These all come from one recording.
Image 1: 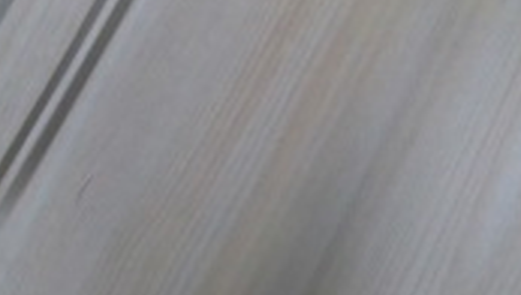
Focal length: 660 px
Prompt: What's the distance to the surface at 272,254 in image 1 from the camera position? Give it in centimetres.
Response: ~19.3 cm

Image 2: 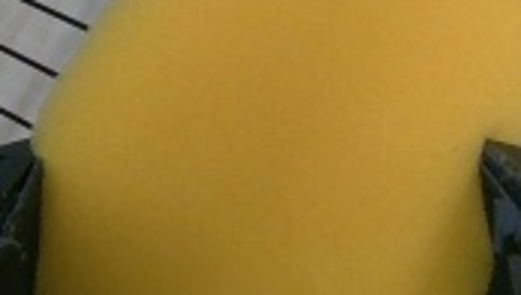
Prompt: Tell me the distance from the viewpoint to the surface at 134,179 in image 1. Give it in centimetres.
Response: ~19.7 cm

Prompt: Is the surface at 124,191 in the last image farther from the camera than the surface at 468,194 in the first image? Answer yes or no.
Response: No

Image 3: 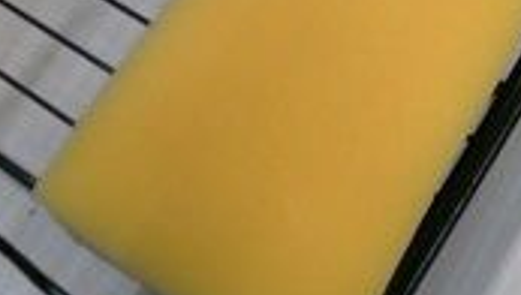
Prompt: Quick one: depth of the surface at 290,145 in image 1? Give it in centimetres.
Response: ~20.0 cm

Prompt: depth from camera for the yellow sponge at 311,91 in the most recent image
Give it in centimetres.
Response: ~13.8 cm

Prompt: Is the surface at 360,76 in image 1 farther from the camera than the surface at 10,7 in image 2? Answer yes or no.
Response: No

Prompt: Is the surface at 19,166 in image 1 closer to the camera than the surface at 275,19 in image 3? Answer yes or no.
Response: No

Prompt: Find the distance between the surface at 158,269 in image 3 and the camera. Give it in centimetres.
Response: ~12.7 cm

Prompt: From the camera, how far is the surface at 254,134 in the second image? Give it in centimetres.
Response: ~8.4 cm

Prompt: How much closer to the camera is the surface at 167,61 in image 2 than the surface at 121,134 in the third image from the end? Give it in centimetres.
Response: 11.5 cm

